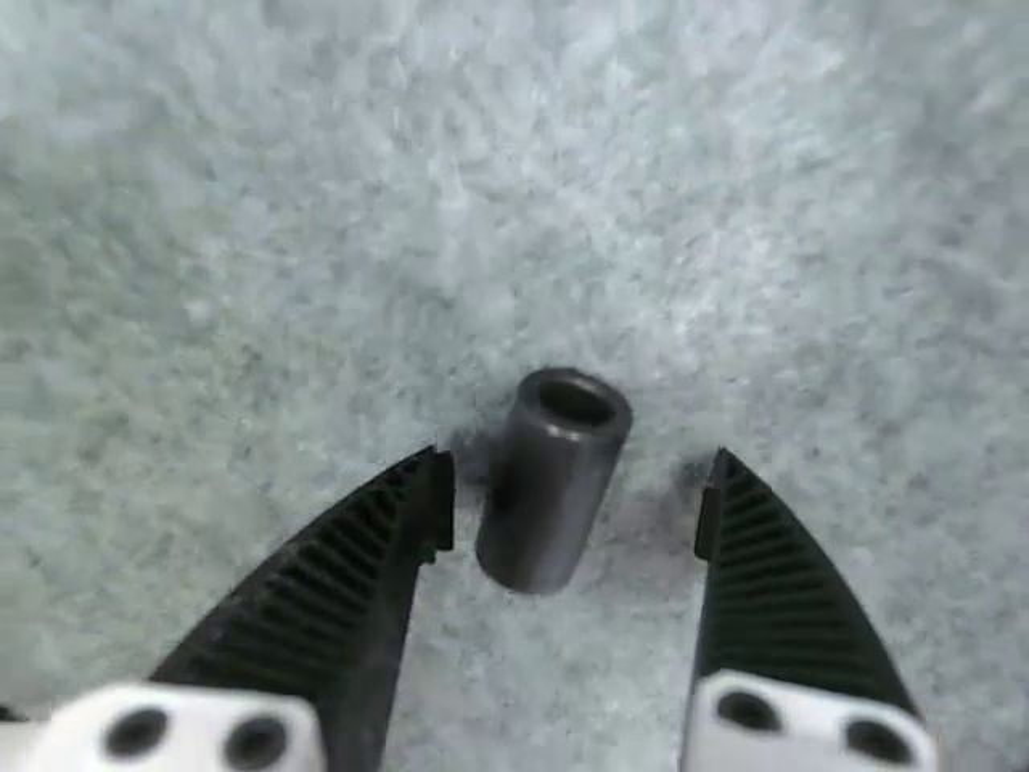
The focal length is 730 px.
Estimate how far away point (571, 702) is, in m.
0.155
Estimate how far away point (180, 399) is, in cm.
11.6
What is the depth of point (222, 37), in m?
0.088
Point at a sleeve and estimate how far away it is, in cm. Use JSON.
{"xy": [550, 480], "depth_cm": 10.2}
